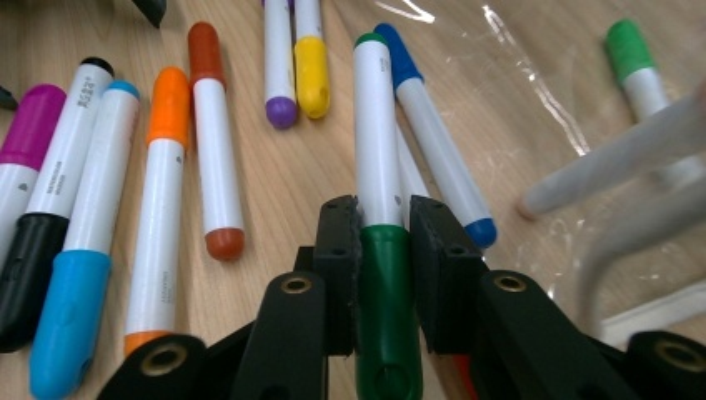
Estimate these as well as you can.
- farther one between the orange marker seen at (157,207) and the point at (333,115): The point at (333,115).
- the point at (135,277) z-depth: 129 millimetres.
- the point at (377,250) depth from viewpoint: 94 millimetres.
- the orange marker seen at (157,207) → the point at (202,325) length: 49 millimetres.
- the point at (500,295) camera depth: 67 millimetres.
